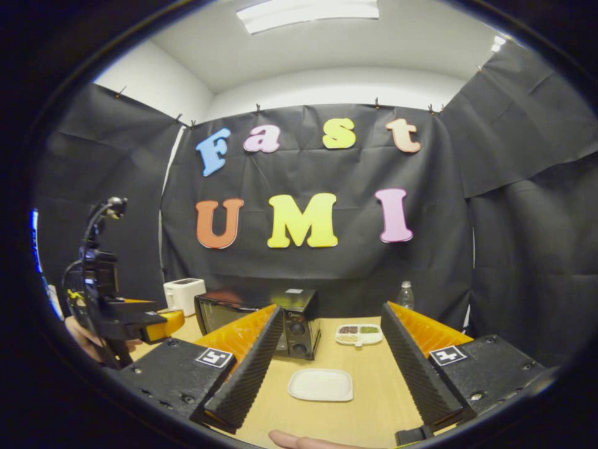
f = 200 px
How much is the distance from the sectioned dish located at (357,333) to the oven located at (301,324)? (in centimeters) Somewhere around 26.2 cm.
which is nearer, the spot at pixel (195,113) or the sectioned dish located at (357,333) Looks like the sectioned dish located at (357,333).
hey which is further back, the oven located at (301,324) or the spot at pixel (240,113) The spot at pixel (240,113) is deeper.
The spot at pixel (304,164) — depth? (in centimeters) 109.3 cm from the camera.
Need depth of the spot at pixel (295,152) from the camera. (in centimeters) Estimated at 111.6 cm.
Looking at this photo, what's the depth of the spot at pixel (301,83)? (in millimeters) 1461 mm.
